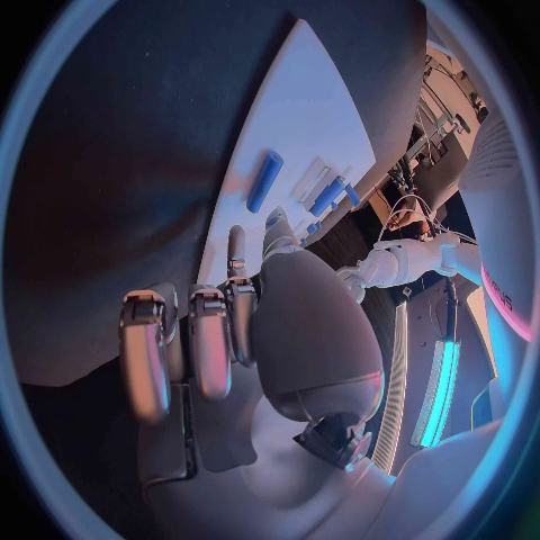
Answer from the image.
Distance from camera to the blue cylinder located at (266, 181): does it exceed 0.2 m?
no

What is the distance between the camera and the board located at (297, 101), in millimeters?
about 81 mm

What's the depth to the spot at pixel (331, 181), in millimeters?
about 181 mm

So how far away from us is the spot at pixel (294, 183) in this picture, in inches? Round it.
about 7 in

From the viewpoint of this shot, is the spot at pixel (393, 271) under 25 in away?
yes

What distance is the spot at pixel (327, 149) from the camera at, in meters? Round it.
about 0.15 m

